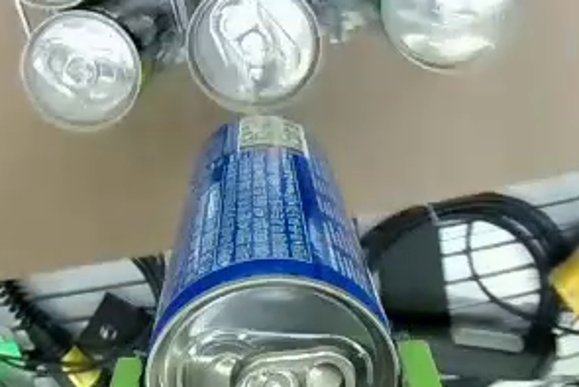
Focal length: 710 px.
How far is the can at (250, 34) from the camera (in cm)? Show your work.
Physical size ~ 5.2 cm
Edge pixels: (186, 60), (313, 11)
Size in pixels = sqrt((313 - 186)**2 + (60 - 11)**2) = 136 px
Distance from the camera = focal length * physical size / size in pixels = 710 * 5.2 / 136 = 27.1 cm
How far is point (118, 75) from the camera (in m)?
0.29
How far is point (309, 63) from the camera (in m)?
0.27
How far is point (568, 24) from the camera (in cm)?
38.7
